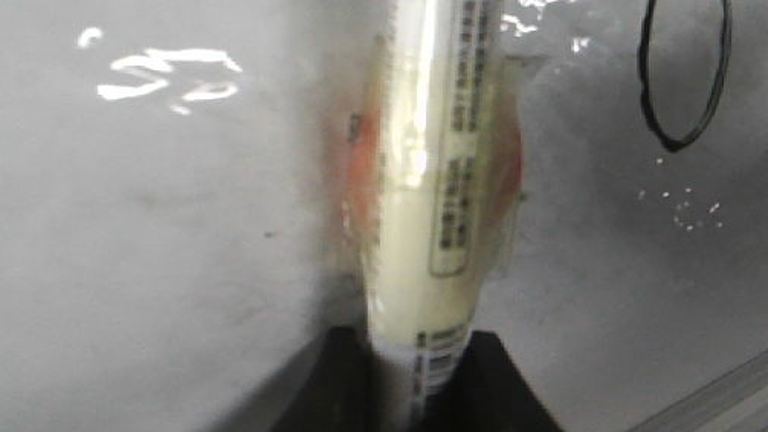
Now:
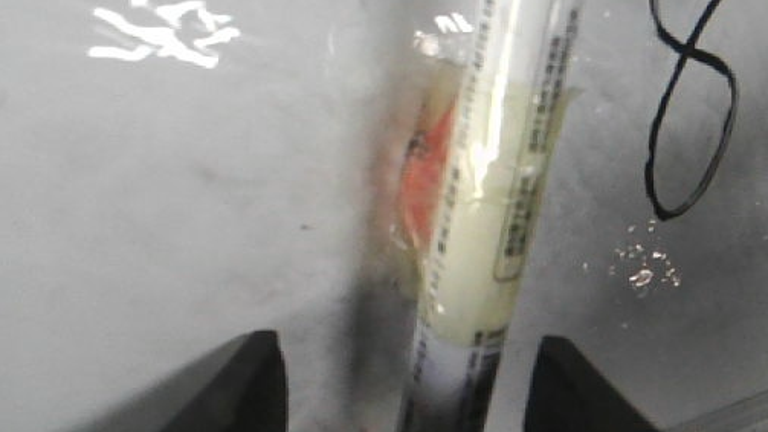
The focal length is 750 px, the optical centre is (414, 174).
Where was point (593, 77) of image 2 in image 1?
[559, 14]
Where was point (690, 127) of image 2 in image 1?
[683, 47]
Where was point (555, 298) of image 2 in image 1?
[570, 258]
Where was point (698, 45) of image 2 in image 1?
out of view
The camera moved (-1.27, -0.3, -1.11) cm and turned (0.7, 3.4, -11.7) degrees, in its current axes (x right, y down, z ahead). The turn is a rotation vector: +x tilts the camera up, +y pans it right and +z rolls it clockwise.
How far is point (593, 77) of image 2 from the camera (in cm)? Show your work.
Match in image 1: (559, 14)
Lens distortion: small
Corrected for the turn = (559, 14) rotated by (-0.7, -3.4, 11.7) degrees = (541, 53)
Disparity in x = 541 - 593 = -52 px
Pixels from centre = 541 - 414 = 127 px
Depth = (focal length · move right - pixels from centre · move ahead) / disparity = (750 · (-1.27) - 127 · (-1.11)) / (-52) = (-952.5 - (-140.97)) / (-52) = -811.53 / (-52) = 15.6 cm
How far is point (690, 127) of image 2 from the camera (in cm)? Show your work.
Match in image 1: (683, 47)
Lens distortion: small
Corrected for the turn = (683, 47) rotated by (-0.7, -3.4, 11.7) degrees = (652, 110)
Disparity in x = 652 - 690 = -38 px
Pixels from centre = 652 - 414 = 238 px
Depth = (focal length · move right - pixels from centre · move ahead) / disparity = (750 · (-1.27) - 238 · (-1.11)) / (-38) = (-952.5 - (-264.18)) / (-38) = -688.32 / (-38) = 18.1 cm
